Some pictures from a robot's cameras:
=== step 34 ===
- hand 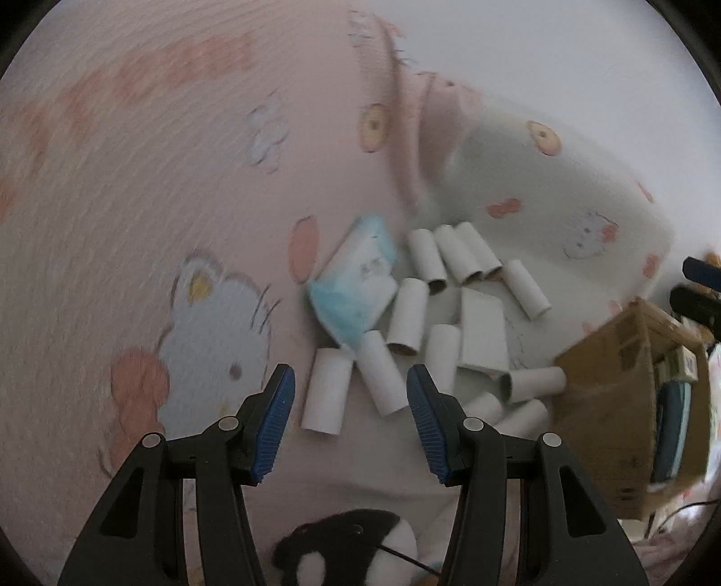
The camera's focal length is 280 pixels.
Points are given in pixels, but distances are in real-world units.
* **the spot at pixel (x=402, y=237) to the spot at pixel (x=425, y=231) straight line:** 4 cm.
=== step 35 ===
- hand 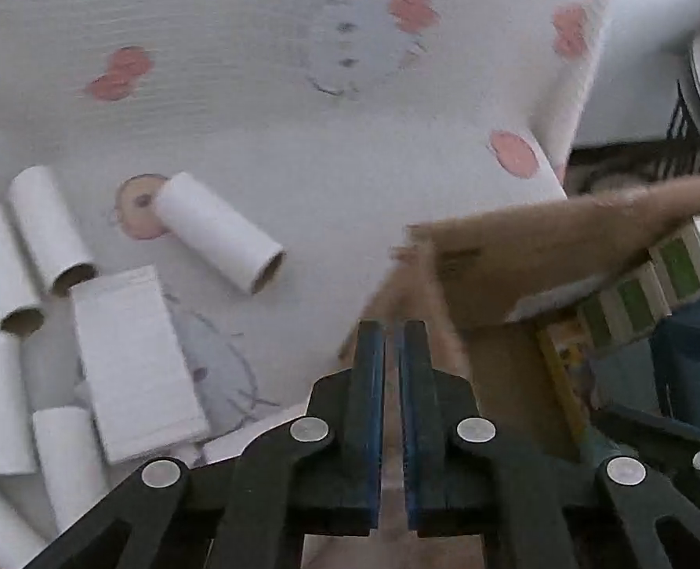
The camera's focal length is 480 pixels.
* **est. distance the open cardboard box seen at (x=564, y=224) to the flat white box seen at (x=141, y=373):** 29 cm.
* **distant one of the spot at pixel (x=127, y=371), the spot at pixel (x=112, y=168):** The spot at pixel (x=112, y=168).
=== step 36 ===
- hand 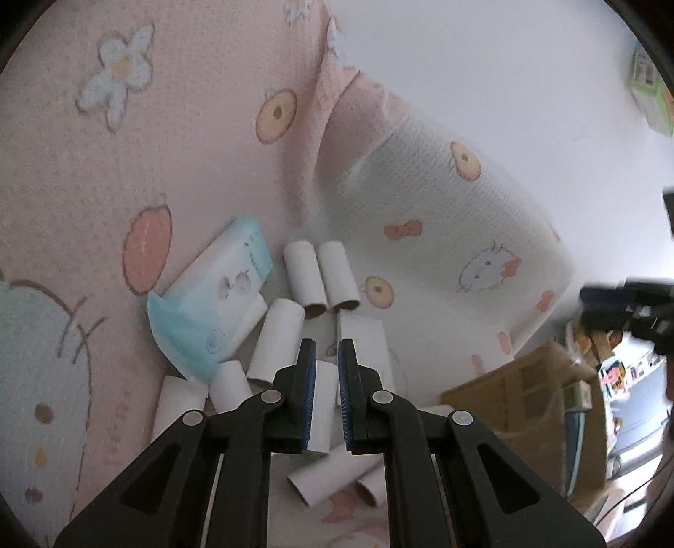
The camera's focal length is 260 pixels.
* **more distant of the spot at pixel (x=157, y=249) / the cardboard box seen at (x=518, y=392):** The cardboard box seen at (x=518, y=392).
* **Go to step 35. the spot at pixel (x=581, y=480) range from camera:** 7 cm.
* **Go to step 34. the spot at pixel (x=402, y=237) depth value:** 46 cm.
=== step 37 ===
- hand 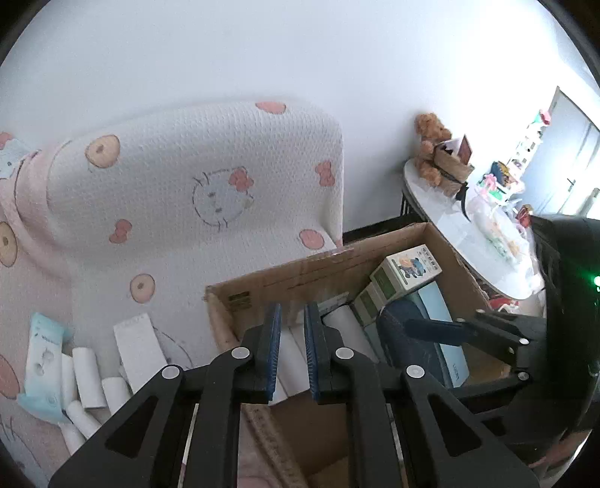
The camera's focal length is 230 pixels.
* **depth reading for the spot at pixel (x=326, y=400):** 7 cm.
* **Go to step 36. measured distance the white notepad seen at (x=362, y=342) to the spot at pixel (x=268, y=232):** 21 cm.
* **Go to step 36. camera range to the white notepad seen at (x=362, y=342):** 35 cm.
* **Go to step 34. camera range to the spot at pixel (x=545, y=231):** 43 cm.
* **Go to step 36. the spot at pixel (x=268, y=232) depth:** 36 cm.
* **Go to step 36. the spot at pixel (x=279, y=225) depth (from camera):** 37 cm.
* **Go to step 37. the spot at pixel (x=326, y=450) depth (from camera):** 23 cm.
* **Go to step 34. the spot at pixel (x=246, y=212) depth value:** 18 cm.
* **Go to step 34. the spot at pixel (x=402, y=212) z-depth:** 44 cm.
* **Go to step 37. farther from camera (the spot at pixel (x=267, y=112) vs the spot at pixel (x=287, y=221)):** The spot at pixel (x=287, y=221).
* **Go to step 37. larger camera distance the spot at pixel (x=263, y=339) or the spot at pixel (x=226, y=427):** The spot at pixel (x=263, y=339).
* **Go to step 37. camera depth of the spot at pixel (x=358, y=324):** 31 cm.
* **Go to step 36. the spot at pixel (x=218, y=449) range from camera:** 6 cm.
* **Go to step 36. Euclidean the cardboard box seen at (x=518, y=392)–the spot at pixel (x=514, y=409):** 2 cm.
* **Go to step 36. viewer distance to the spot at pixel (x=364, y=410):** 8 cm.
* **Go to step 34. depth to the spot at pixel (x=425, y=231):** 46 cm.
